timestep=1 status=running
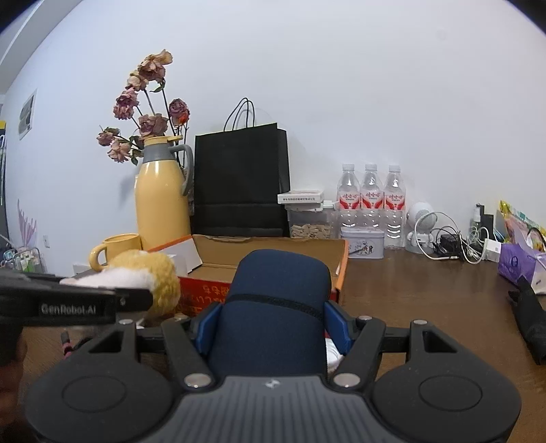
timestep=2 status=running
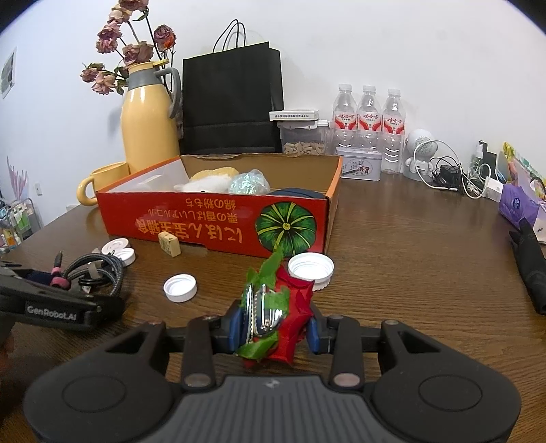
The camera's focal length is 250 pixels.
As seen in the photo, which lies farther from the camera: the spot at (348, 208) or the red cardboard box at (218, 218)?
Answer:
the spot at (348, 208)
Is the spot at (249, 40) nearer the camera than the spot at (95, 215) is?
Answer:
no
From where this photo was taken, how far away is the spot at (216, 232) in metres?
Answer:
about 0.266 m
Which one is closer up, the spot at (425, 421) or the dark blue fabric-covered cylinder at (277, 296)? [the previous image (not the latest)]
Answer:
the spot at (425, 421)
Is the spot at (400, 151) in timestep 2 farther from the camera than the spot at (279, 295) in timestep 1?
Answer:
yes
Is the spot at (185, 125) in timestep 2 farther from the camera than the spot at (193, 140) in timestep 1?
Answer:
no
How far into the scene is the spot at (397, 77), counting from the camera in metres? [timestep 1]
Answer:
about 0.548 m
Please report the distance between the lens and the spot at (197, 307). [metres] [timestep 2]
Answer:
about 0.205 m
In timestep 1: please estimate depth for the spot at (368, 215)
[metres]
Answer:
about 0.625 m
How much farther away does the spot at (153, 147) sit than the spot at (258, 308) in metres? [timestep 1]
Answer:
about 0.418 m
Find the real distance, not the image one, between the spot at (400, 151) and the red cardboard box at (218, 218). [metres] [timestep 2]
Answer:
about 0.533 m
